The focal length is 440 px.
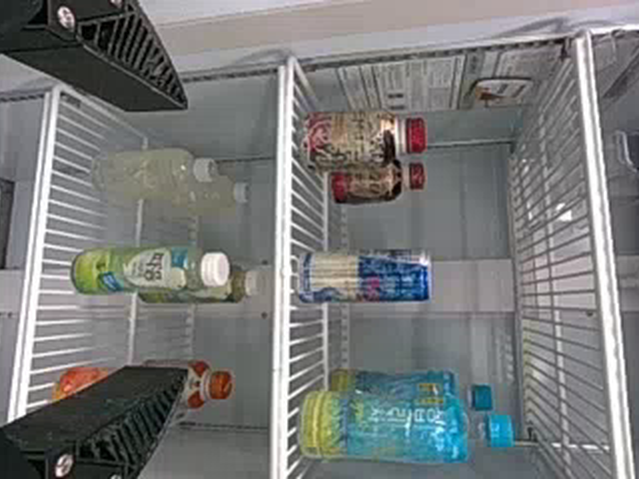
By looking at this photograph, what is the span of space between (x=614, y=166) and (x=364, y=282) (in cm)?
25.1

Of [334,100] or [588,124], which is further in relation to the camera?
[334,100]

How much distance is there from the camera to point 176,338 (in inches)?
30.04

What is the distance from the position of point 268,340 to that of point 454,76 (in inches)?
20.08

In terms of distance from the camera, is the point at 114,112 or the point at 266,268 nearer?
the point at 114,112

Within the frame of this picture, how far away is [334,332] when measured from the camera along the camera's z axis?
69.7cm

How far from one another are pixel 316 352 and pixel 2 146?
2.029 feet

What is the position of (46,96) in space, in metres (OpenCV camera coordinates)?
(-0.310, -0.163, 0.510)

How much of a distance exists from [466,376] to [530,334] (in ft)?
0.407

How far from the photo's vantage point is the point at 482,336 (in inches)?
27.11

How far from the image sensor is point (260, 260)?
78.4cm

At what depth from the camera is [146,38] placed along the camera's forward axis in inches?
5.42

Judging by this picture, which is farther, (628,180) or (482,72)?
(482,72)

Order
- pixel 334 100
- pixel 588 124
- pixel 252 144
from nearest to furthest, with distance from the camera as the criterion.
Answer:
pixel 588 124 → pixel 334 100 → pixel 252 144

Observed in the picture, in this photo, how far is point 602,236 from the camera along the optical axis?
347mm

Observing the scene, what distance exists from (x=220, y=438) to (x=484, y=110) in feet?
2.055

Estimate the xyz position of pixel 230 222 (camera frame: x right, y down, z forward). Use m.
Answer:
(-0.162, -0.031, 0.807)

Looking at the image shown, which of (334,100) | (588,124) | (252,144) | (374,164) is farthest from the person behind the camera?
(252,144)

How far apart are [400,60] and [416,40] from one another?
0.037 metres

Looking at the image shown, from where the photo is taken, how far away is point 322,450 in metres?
0.426

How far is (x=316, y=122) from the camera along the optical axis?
455 millimetres

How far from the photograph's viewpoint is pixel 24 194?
93.7 centimetres

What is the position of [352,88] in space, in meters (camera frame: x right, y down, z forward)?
(0.041, -0.186, 0.532)
